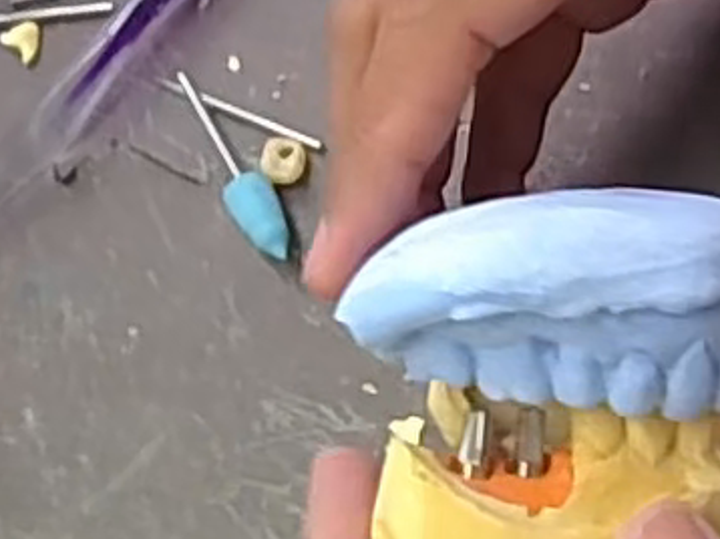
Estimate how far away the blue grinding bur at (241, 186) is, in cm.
26.4
